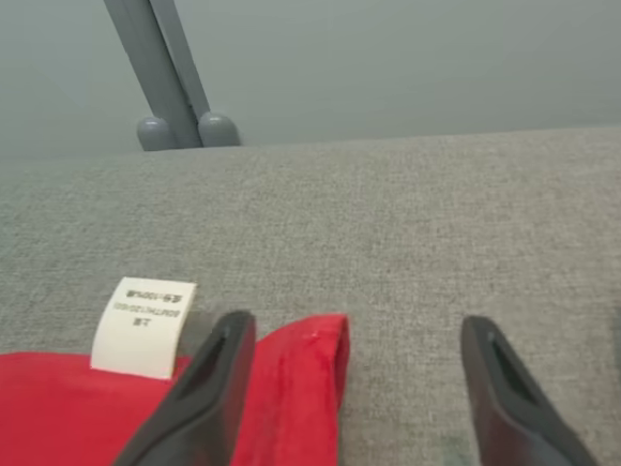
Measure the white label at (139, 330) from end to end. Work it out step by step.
Real size ≈ 2.9 cm
Edge pixels: (128, 373), (154, 280)
Size in the image = √((154 - 128)² + (373 - 280)²) = 97 px
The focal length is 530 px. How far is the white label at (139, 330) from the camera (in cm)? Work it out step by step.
Depth = focal length × real size / size in the image = 530 × 2.9 / 97 = 15.8 cm
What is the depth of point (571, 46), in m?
0.47
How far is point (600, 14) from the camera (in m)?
0.45
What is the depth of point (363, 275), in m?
0.19
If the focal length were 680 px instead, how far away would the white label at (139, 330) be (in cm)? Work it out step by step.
Depth = focal length × real size / size in the image = 680 × 2.9 / 97 = 20.3 cm
